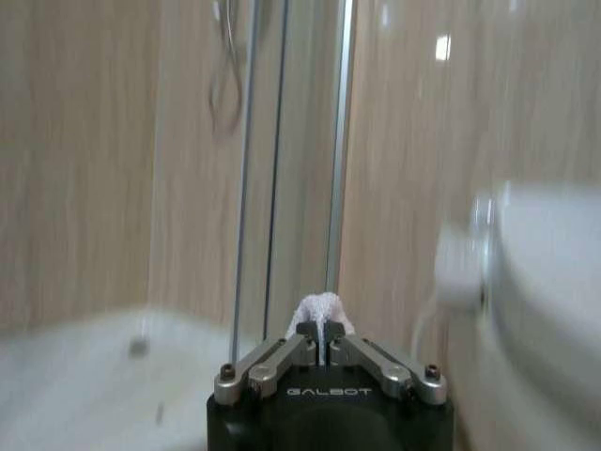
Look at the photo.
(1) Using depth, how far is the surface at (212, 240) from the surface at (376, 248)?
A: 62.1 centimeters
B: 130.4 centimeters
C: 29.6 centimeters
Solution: A
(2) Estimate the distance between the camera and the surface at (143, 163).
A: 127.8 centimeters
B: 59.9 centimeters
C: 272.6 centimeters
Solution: A
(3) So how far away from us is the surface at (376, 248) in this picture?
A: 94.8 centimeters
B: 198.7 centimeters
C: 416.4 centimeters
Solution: A
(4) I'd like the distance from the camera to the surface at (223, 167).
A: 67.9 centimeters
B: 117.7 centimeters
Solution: B
